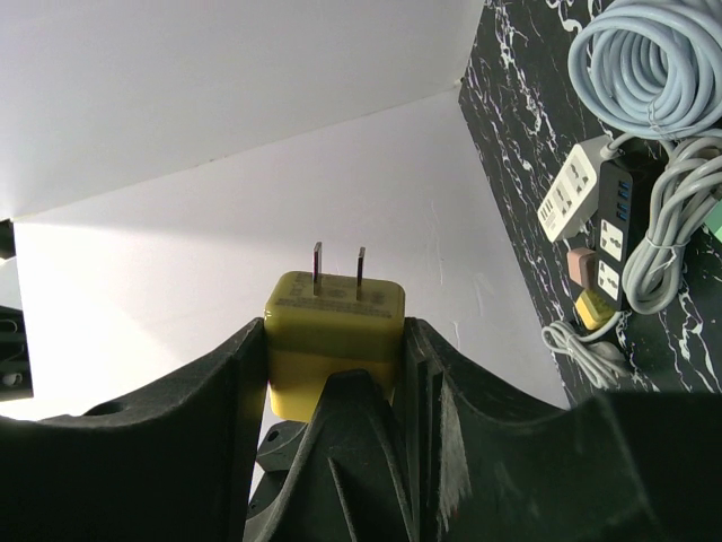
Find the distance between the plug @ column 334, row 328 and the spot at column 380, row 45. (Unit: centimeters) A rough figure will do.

71 centimeters.

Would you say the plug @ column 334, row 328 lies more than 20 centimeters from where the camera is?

No.

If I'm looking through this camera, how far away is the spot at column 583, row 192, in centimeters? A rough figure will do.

46 centimeters.

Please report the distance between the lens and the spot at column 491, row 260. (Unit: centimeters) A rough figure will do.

83 centimeters.

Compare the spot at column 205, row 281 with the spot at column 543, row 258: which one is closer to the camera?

The spot at column 543, row 258.

